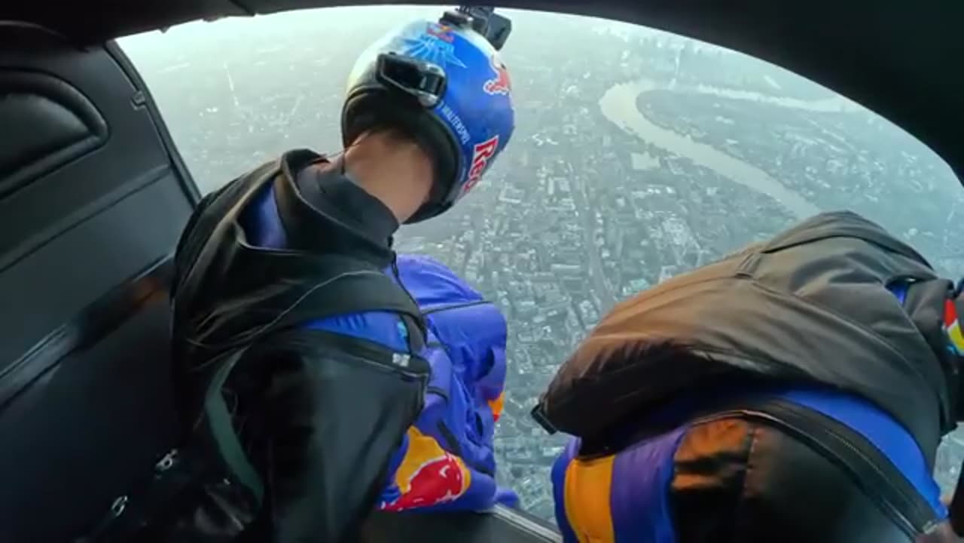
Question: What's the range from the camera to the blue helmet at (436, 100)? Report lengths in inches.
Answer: 75.8 inches.

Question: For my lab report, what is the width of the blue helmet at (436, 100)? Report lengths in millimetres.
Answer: 240 millimetres.

